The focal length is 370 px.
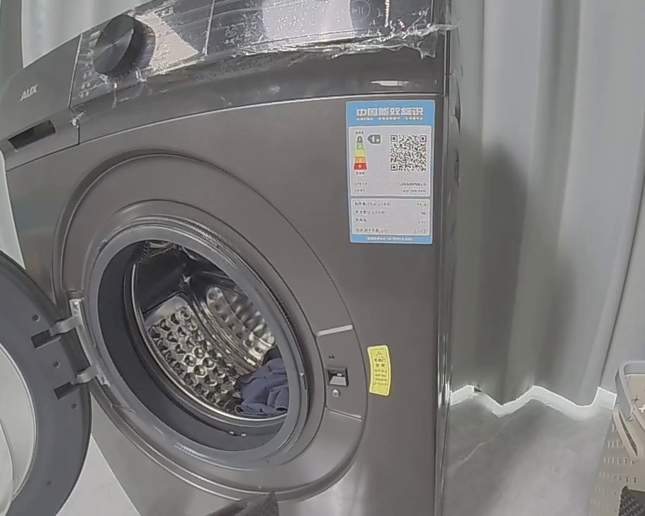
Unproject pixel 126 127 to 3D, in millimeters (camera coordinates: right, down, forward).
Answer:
(-197, -129, 359)

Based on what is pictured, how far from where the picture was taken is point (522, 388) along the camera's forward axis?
880 millimetres

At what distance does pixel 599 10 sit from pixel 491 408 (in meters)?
1.058

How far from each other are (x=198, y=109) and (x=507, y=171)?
671 mm

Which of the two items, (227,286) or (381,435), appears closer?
(381,435)

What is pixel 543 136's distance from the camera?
26.78 inches

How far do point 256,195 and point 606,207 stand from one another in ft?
2.532

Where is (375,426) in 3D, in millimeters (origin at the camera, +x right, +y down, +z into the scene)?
(47, 171, 351)

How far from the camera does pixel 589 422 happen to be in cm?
74.1

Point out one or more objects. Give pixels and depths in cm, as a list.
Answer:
- washing machine (328, 236): 31.2 cm

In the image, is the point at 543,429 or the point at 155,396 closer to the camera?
the point at 155,396

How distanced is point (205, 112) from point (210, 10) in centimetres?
8.8

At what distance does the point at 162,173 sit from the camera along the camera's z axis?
368mm

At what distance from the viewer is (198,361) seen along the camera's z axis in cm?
73.2

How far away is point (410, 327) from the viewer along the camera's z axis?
30.7cm

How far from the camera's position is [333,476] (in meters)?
0.400

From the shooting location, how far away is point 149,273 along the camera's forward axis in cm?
65.1

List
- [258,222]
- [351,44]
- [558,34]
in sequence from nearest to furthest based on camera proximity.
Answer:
[351,44], [258,222], [558,34]
